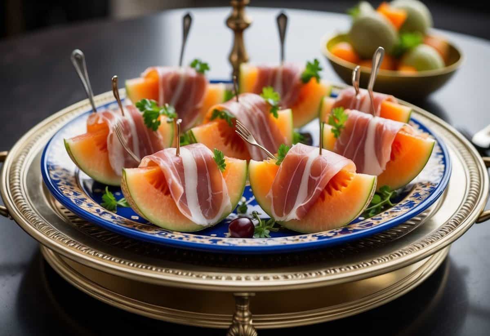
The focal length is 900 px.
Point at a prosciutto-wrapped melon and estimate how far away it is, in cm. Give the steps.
Pixel: (184, 188)
Edge pixels: (123, 190), (244, 184)
Apparent size = √((244 − 123)² + (190 − 184)²) = 121 px
True size ≈ 9.9 cm
Depth = focal length × true size ÷ apparent size = 900 × 9.9 ÷ 121 = 73.6 cm
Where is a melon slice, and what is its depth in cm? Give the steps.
Pixel: (161, 199)
Edge pixels: (127, 199), (244, 186)
Apparent size = √((244 − 127)² + (199 − 186)²) = 118 px
True size ≈ 9.5 cm
Depth = focal length × true size ÷ apparent size = 900 × 9.5 ÷ 118 = 72.5 cm
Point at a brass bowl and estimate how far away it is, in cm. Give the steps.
Pixel: (393, 76)
Edge pixels: (323, 54), (446, 81)
Apparent size = √((446 − 323)² + (81 − 54)²) = 126 px
True size ≈ 14.5 cm
Depth = focal length × true size ÷ apparent size = 900 × 14.5 ÷ 126 = 103.6 cm
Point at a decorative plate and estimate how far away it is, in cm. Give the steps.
Pixel: (217, 236)
Edge pixels: (49, 189), (434, 201)
Apparent size = √((434 − 49)² + (201 − 189)²) = 385 px
True size ≈ 31.5 cm
Depth = focal length × true size ÷ apparent size = 900 × 31.5 ÷ 385 = 73.6 cm
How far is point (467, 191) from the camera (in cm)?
77.8
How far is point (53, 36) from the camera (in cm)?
126.0
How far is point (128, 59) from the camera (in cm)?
118.8
